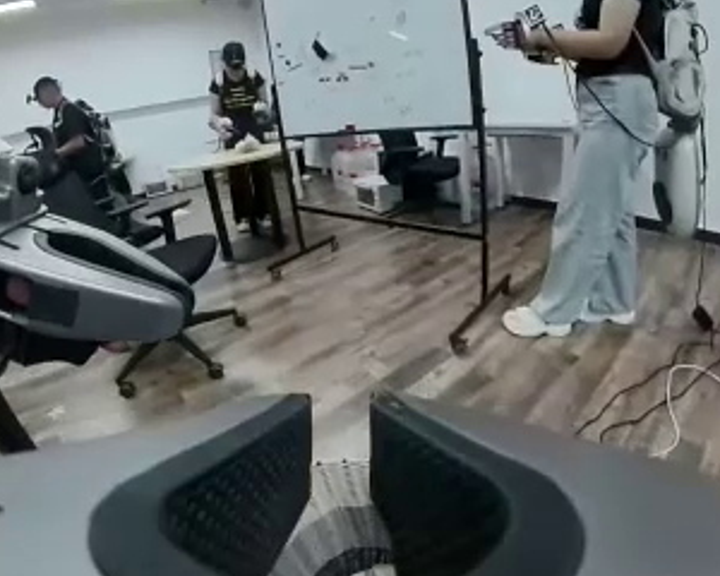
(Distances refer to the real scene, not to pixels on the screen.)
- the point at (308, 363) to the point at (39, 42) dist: 19 feet
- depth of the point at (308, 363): 5 feet
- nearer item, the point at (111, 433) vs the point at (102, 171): the point at (111, 433)
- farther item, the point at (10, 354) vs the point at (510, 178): the point at (510, 178)
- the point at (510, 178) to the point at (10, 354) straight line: 11 feet
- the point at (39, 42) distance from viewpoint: 11 feet
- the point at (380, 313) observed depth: 6 feet
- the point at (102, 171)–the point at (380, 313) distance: 8 feet
